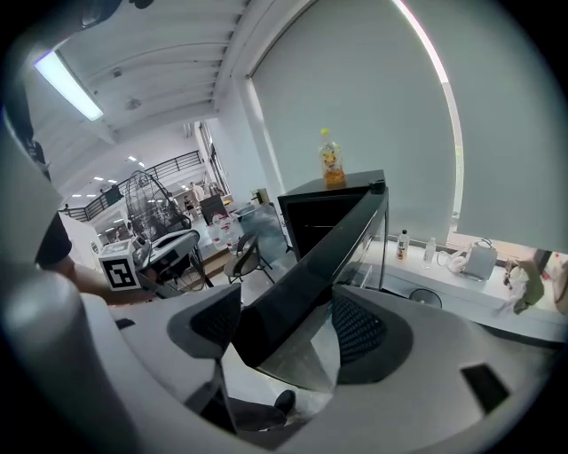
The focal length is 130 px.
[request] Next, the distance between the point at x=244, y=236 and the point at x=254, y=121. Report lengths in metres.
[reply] About 1.483 metres.
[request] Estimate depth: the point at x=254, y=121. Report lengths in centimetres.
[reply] It's 146.5 centimetres away.
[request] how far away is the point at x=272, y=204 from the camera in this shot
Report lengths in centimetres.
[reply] It's 181.4 centimetres away.
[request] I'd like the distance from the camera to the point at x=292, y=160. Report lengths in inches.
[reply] Depth: 58.2 inches.
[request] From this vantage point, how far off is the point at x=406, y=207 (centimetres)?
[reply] Depth: 75.8 centimetres.
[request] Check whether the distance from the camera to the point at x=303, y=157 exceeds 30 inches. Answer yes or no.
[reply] Yes
